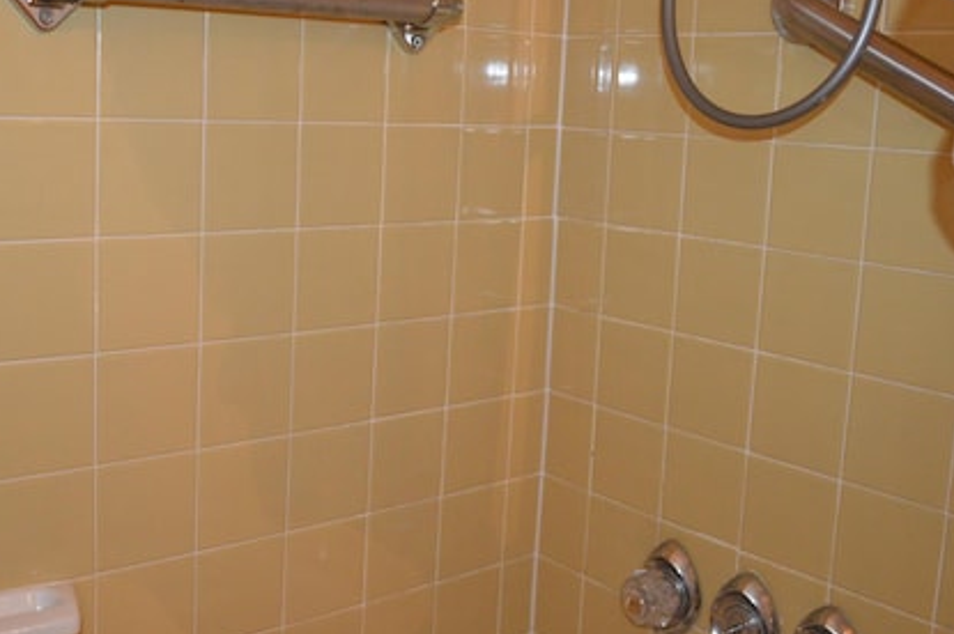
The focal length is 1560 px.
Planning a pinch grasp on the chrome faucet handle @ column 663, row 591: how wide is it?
0.07 m

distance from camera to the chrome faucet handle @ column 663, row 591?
1.50 m

